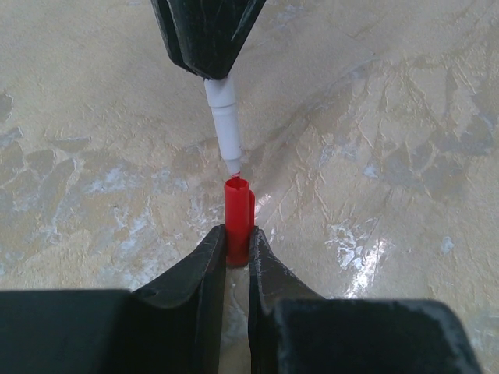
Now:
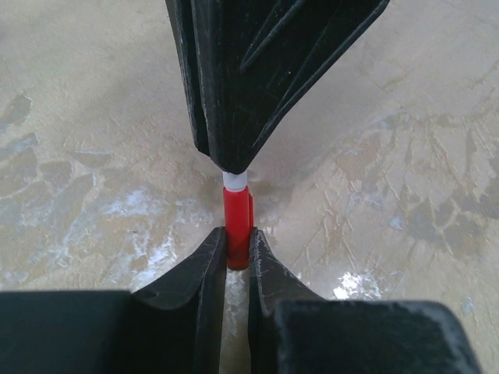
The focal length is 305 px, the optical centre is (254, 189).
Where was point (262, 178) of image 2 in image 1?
hidden
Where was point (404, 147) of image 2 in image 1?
[377, 95]
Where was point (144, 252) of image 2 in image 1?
[125, 224]
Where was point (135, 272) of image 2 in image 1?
[118, 242]
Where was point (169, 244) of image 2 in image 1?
[147, 214]
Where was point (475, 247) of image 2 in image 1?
[455, 186]
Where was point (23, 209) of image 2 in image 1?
[15, 197]
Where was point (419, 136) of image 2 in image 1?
[393, 82]
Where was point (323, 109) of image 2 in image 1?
[292, 67]
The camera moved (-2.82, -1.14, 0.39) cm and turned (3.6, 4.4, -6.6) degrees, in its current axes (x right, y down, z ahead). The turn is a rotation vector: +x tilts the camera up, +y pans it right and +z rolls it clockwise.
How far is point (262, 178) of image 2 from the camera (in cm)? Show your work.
Same point in image 1: hidden, so can't triangulate
Depth by eye: about 17.3 cm
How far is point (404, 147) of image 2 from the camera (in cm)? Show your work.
Same point in image 1: (377, 95)
Lens distortion: small
With the camera's turn undone = (377, 95) rotated by (-3.6, -4.4, 6.6) degrees = (357, 131)
Parallax in x = 357 - 404 = -47 px
Pixels from centre = 357 - 254 = 103 px
Depth = (focal length * move right - pixels from centre * move ahead) / parallax = (305 * (-2.82) - 103 * 0.39) / (-47) = (-860.1 - 40.17) / (-47) = -900.27 / (-47) = 19.2 cm
